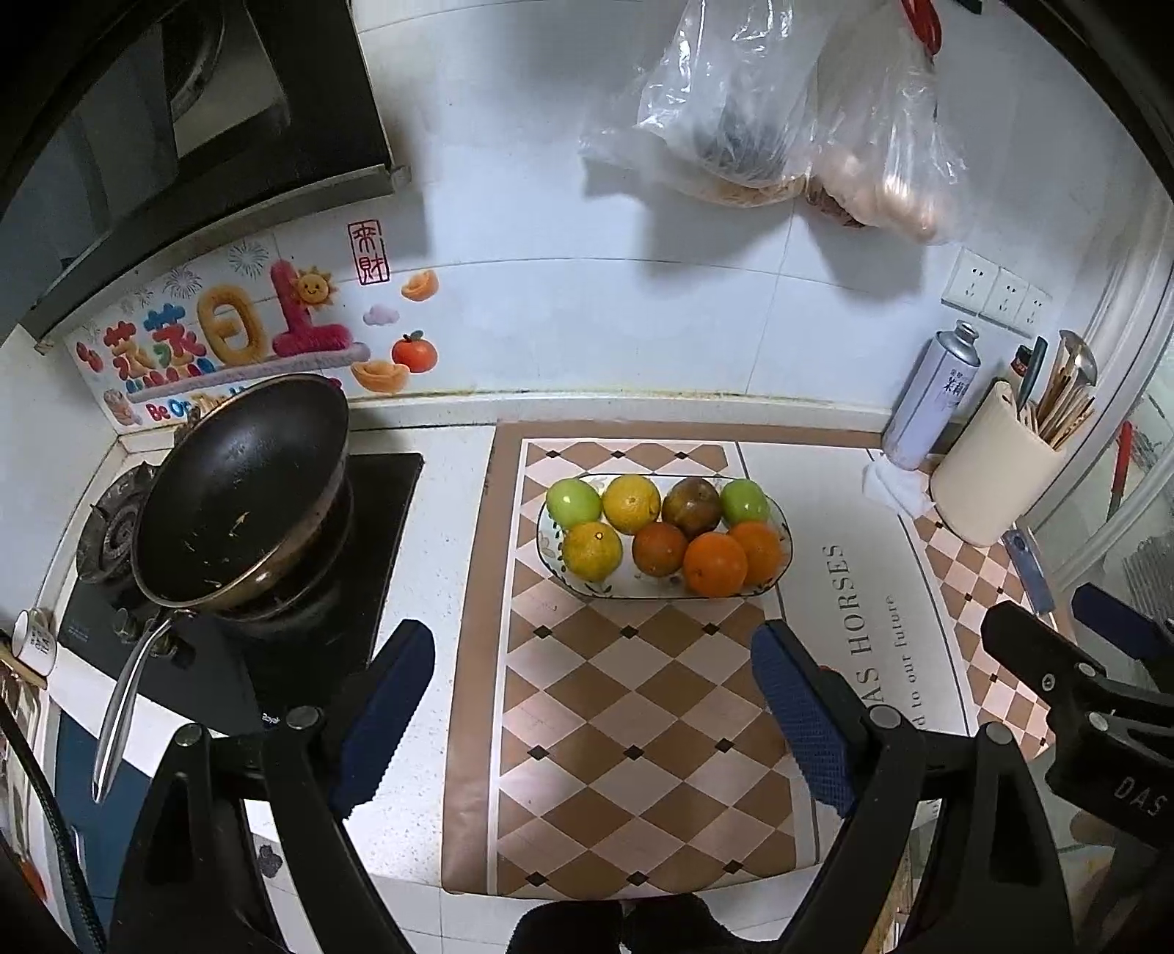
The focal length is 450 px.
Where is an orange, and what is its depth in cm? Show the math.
Pixel: (715, 558)
Edges: (707, 597), (723, 534)
Size in pixels = sqrt((723 - 707)**2 + (597 - 534)**2) = 65 px
Real size ~ 6.0 cm
Depth = focal length * real size / size in pixels = 450 * 6.0 / 65 = 41.5 cm
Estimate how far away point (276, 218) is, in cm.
28.7
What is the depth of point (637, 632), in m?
0.43
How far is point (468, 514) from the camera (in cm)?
51.9
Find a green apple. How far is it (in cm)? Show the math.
Pixel: (572, 501)
Edges: (547, 509), (598, 494)
Size in pixels = sqrt((598 - 547)**2 + (509 - 494)**2) = 53 px
Real size ~ 5.4 cm
Depth = focal length * real size / size in pixels = 450 * 5.4 / 53 = 45.8 cm
